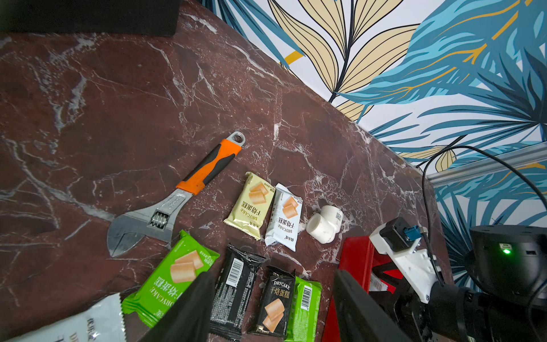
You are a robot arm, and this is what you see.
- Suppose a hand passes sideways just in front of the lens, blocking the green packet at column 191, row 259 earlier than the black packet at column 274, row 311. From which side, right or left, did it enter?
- left
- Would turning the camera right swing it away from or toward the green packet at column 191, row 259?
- away from
